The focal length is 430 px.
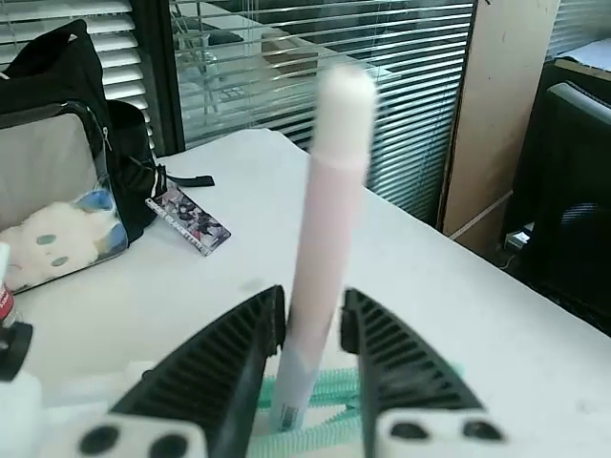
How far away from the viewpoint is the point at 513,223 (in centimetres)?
169.8

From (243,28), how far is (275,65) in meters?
0.100

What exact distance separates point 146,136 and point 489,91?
0.998m

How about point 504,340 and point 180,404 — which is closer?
point 180,404

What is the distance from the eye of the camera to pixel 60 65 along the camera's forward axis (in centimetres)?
42.0

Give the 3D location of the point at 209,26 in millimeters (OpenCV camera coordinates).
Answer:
(-175, -337, 716)

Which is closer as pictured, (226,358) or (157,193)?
(226,358)

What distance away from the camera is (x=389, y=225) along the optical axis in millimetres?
612

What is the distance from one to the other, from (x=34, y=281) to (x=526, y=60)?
4.469 feet

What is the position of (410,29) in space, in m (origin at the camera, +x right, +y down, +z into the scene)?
(0.229, -0.479, 1.033)

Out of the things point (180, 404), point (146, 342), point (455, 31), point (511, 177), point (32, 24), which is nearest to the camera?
point (180, 404)

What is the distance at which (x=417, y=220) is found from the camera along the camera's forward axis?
627 millimetres

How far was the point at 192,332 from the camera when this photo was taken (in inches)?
17.12

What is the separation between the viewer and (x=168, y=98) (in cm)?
67.5

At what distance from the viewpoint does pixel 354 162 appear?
0.106m

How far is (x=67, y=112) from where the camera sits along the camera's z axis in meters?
0.406

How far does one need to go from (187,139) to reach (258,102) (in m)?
0.166

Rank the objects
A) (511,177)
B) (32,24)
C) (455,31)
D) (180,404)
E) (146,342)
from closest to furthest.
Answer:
(180,404) → (146,342) → (32,24) → (455,31) → (511,177)

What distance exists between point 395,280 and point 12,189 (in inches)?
16.18

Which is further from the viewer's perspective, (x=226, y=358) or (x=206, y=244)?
(x=206, y=244)

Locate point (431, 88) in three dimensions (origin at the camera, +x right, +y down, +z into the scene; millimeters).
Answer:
(320, -390, 1192)

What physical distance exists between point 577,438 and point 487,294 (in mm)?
177

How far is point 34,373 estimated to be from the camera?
15.10 inches
